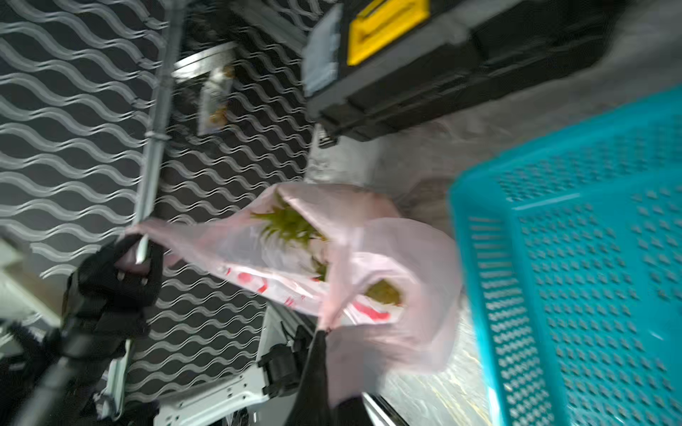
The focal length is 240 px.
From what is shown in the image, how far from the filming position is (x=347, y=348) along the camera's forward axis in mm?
101

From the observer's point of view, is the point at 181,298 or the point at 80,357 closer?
the point at 80,357

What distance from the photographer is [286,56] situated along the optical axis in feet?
2.340

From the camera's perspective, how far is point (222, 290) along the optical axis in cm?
71.2

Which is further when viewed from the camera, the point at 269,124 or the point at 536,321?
the point at 269,124

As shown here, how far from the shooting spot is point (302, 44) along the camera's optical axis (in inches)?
28.18

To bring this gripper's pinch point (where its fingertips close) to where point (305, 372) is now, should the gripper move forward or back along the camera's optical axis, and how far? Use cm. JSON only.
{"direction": "back", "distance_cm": 2.3}

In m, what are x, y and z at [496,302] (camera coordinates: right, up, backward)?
(0.197, -0.104, -0.283)

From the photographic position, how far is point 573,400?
0.890 feet

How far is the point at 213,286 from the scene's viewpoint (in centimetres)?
69.5

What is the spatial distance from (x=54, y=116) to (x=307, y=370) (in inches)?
26.00

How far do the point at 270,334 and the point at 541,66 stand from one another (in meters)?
0.859

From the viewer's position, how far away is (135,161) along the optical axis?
527 millimetres

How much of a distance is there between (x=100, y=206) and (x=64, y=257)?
11.2 cm

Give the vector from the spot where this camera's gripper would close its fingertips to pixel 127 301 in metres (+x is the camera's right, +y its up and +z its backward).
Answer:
(-0.209, -0.039, -0.149)

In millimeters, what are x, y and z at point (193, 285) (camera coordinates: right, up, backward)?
(-380, -199, -661)

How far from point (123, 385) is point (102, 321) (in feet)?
1.827

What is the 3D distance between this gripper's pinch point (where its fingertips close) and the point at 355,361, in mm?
16

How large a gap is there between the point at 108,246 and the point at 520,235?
0.494 metres

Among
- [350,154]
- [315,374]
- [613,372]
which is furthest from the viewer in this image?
[350,154]

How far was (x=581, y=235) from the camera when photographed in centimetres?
28.3

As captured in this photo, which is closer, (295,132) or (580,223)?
(580,223)

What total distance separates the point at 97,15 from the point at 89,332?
557 mm

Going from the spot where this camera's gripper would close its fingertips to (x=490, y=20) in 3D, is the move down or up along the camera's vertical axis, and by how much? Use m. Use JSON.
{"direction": "up", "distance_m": 0.225}

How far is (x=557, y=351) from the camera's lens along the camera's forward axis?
0.284 m

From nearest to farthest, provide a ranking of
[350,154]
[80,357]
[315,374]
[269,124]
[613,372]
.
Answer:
[315,374]
[80,357]
[613,372]
[350,154]
[269,124]

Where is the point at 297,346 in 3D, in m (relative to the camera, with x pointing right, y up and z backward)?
(-0.088, -0.340, -0.629)
